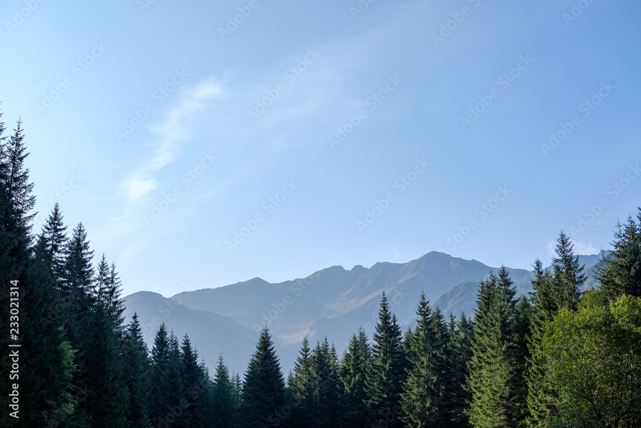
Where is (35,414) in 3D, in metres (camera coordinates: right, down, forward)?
(-15.50, 10.92, 24.62)

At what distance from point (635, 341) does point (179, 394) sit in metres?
47.1

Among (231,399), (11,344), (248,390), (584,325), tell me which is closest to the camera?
(11,344)

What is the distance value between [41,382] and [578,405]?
33031 millimetres

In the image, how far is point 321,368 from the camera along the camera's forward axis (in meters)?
63.8

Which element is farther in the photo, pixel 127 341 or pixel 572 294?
pixel 127 341

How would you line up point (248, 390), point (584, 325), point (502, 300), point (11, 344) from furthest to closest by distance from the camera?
point (248, 390) > point (502, 300) > point (584, 325) > point (11, 344)

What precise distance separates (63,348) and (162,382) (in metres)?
29.7

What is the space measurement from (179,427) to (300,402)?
16289mm

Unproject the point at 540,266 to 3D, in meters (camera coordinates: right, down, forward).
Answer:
(23.86, 5.71, 49.19)

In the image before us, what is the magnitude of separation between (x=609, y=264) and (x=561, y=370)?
12661 millimetres

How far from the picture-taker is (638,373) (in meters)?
29.0

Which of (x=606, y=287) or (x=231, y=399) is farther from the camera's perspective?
(x=231, y=399)

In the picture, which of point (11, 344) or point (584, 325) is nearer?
point (11, 344)

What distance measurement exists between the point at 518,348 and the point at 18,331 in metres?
41.8

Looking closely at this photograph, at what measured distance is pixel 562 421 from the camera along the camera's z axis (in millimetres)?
30094

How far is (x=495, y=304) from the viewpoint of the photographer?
158ft

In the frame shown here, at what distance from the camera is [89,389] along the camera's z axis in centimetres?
3650

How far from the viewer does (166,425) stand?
53406 mm

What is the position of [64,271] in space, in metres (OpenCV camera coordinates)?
(-22.49, 5.01, 39.75)

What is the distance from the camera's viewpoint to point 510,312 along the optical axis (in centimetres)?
4625

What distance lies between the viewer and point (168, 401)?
178ft

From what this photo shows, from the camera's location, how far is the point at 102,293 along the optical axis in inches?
1896
